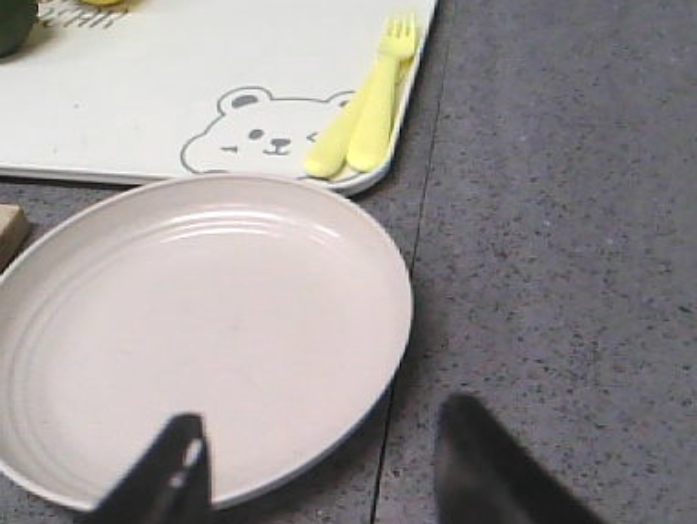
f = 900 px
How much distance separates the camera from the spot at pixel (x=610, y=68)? 0.558 m from the camera.
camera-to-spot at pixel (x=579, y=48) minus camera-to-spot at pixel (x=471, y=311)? by 0.159 m
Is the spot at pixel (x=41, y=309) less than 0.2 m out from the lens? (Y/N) N
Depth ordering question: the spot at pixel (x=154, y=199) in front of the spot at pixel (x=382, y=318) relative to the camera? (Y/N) N
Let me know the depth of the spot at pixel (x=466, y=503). Roughly 0.091 m from the viewpoint.
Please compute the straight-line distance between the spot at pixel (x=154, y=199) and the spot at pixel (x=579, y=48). Around 0.292 m, point to point.
